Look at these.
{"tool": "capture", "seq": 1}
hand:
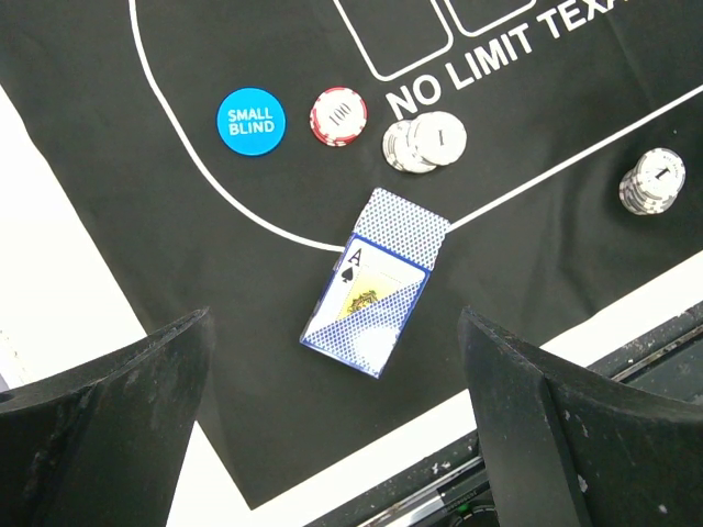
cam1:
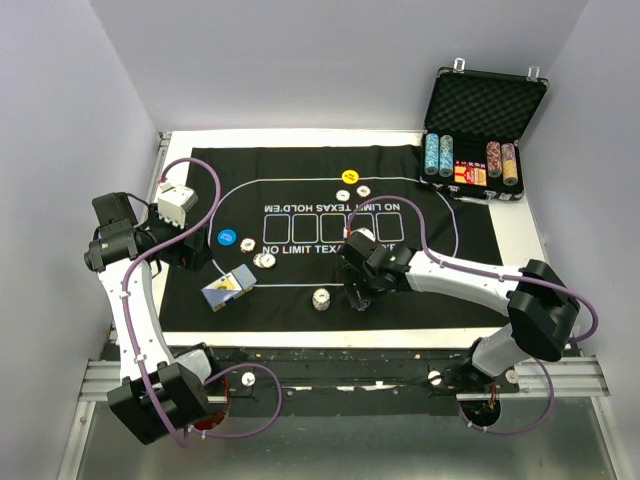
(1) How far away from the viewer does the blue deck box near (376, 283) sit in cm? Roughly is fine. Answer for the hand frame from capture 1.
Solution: Looks like 32 cm.
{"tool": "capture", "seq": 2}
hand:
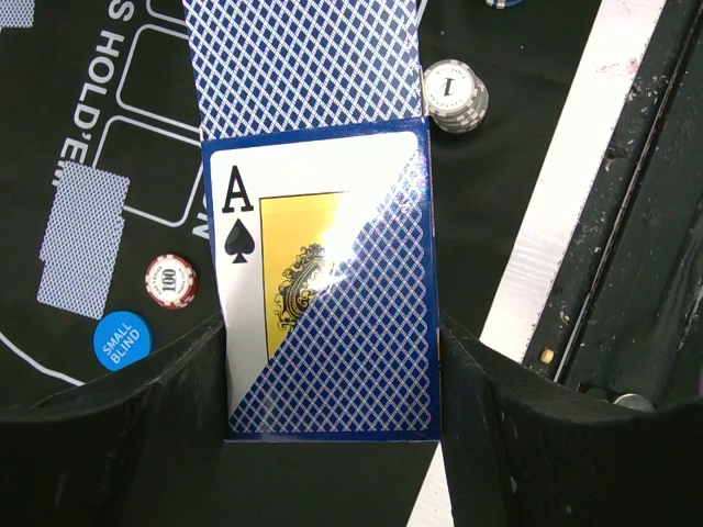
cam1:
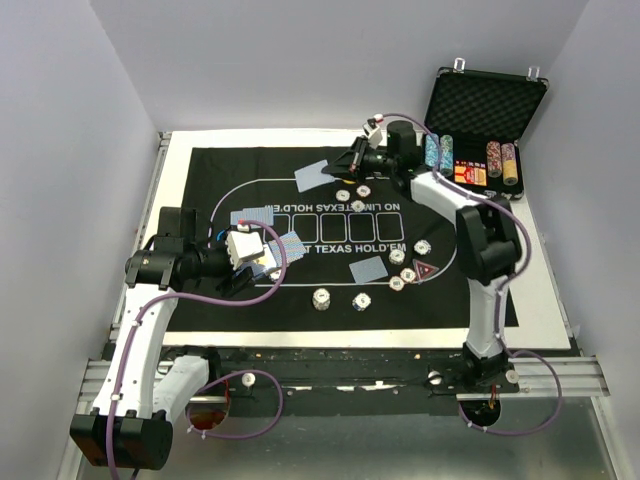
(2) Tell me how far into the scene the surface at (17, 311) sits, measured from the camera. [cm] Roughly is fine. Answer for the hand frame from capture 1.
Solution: 32 cm.
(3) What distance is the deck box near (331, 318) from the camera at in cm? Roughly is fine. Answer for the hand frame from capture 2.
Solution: Depth: 12 cm.
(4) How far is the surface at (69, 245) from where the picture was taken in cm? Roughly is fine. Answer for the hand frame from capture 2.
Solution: About 36 cm from the camera.
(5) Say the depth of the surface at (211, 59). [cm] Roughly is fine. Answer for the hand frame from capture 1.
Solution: It's 32 cm away.
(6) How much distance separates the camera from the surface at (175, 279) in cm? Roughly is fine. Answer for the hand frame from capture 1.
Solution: The depth is 33 cm.
